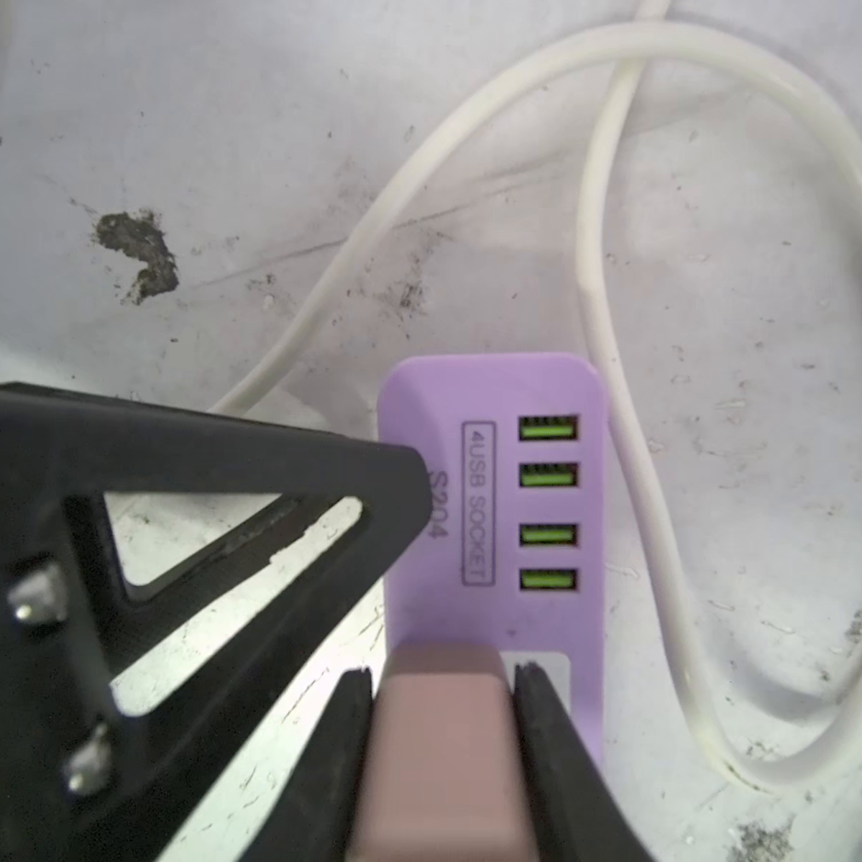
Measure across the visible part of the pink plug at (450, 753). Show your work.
True size ≈ 2.3 cm
Endpoints: (366, 753), (519, 753)
Size in the image = 519 - 366 = 153 px
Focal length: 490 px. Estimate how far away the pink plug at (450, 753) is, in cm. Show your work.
Depth = focal length · true size / size in the image = 490 · 2.3 / 153 = 7.4 cm
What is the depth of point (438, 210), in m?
0.144
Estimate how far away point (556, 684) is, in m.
0.100
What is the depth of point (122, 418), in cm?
6.4
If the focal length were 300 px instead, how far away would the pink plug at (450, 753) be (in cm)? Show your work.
Depth = focal length · true size / size in the image = 300 · 2.3 / 153 = 4.5 cm
